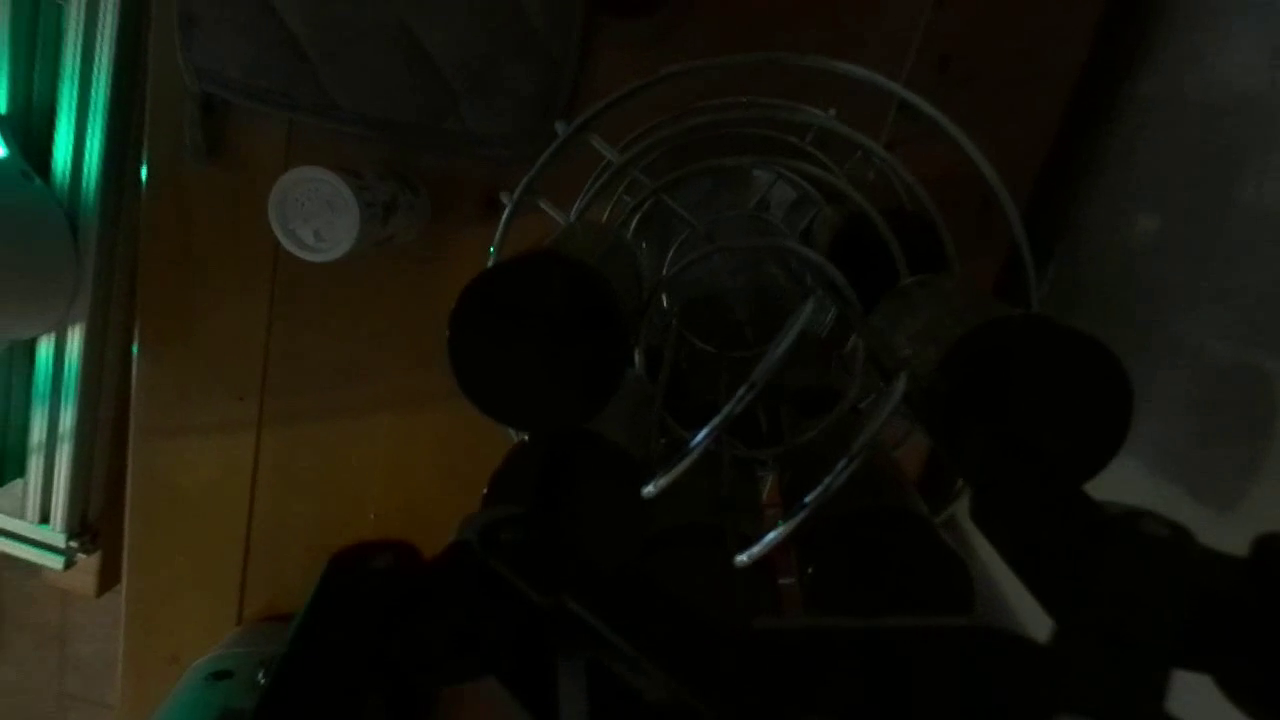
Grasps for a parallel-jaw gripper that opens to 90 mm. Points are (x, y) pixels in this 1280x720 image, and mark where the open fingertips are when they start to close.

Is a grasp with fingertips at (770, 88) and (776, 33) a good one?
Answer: Yes

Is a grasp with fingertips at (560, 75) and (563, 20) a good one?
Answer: No

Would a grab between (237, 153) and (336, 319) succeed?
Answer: No

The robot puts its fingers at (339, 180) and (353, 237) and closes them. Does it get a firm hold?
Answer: No

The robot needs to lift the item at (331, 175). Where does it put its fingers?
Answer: [[328, 140], [364, 274]]

